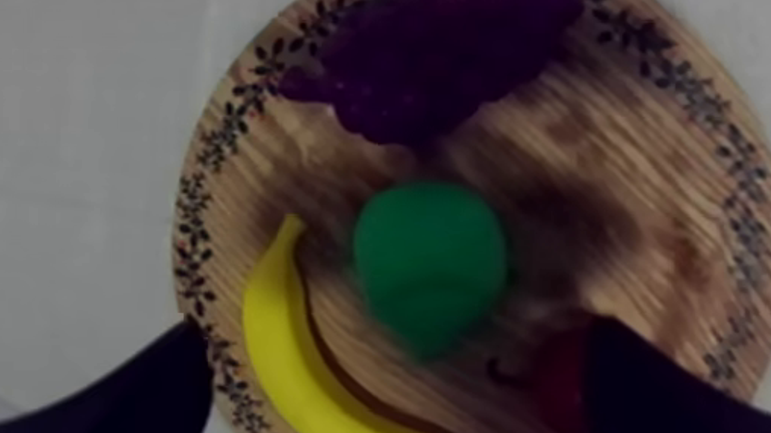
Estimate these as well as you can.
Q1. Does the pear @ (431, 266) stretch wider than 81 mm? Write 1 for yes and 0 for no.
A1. 0

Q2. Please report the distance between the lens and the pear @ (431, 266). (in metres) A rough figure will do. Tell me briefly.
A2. From where the picture was taken, the pear @ (431, 266) is about 0.22 m away.

